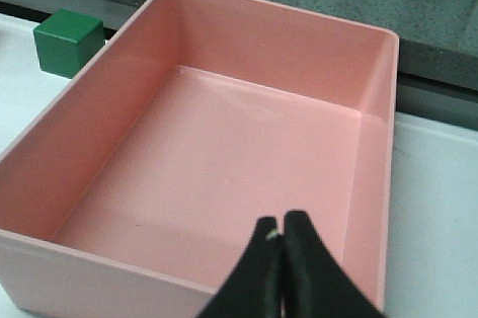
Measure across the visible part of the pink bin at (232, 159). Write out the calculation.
Real span ≈ 25.0 cm
Edge pixels: (2, 154), (390, 176)
Span in the image = √((390 − 2)² + (176 − 154)²) = 389 px
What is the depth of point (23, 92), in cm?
49.7
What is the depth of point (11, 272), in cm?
29.7
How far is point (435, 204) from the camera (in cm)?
46.9
